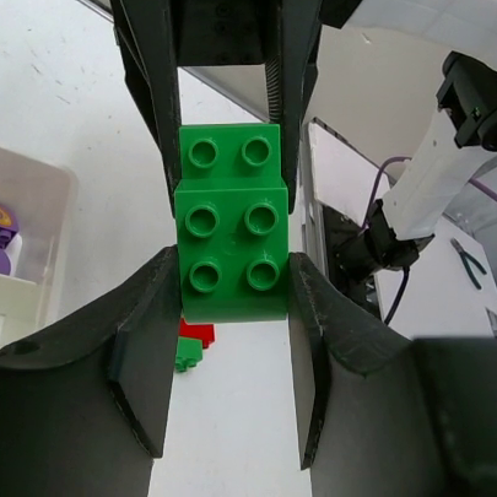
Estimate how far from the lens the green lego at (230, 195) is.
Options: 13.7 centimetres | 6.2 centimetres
13.7 centimetres
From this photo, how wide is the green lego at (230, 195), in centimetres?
3.2 centimetres
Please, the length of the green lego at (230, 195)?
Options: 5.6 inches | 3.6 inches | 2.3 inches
2.3 inches
